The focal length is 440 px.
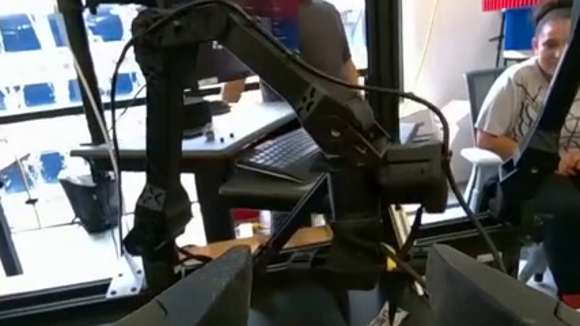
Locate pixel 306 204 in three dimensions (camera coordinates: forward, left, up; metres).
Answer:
(0.667, -0.024, -0.064)

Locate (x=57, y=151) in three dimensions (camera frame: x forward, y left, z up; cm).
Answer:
(323.8, 172.4, 8.4)

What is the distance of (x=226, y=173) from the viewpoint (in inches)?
38.05

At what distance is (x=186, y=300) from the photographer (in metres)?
0.072

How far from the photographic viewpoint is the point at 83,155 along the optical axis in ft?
3.584

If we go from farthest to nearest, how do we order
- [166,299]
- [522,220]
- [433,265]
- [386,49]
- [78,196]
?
[78,196] → [522,220] → [386,49] → [433,265] → [166,299]

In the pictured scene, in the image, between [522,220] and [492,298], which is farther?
[522,220]

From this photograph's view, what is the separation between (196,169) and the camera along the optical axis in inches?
37.54

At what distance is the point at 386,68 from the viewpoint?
62.0cm

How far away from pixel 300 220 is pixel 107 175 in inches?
27.19

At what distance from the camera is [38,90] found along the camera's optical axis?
3103mm

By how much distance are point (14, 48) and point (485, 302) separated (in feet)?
11.755

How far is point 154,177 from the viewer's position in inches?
24.10

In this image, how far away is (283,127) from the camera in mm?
1196

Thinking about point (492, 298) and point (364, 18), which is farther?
point (364, 18)

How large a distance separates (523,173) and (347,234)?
39.3cm

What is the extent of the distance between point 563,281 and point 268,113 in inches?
51.07

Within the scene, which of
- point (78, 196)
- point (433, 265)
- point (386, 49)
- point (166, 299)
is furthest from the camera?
point (78, 196)

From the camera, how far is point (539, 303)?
0.071 meters

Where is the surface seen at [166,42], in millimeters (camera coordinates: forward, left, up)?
(534, 148, 143)

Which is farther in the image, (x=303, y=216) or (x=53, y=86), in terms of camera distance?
(x=53, y=86)

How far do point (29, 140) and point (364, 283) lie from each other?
336.1 cm

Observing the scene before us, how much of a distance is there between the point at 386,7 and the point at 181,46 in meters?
0.276
